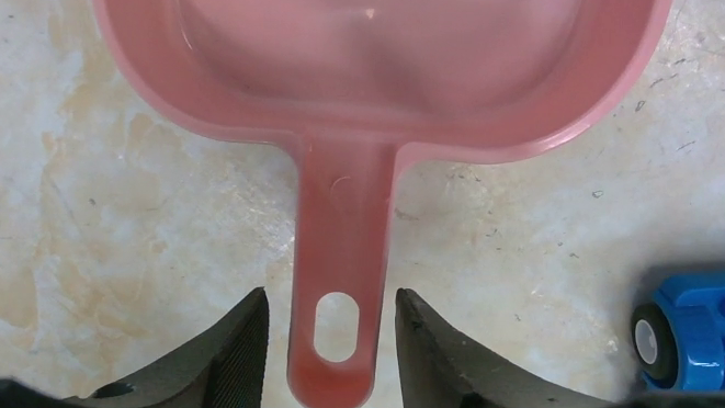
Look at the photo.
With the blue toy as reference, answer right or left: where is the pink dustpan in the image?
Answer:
left
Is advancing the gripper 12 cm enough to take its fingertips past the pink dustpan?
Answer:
yes
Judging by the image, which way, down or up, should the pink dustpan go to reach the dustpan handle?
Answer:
down
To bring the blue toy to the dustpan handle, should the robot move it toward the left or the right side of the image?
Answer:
left
